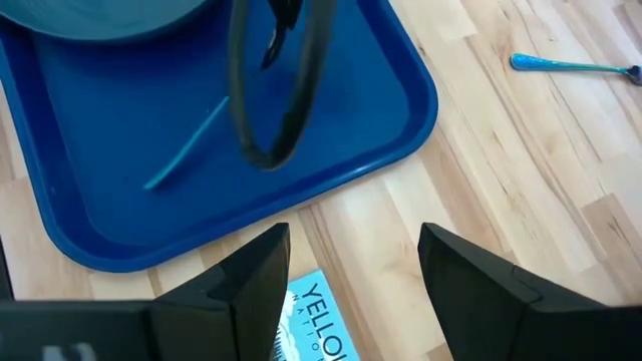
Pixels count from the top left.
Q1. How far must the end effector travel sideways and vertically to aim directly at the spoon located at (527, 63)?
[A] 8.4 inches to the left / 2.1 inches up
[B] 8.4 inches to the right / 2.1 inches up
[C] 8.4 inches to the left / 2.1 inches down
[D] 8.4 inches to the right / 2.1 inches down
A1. B

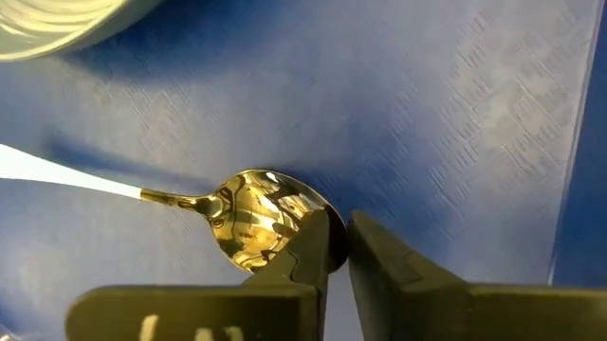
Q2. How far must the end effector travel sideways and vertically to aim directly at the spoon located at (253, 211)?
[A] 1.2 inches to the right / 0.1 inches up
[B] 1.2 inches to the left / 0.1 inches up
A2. B

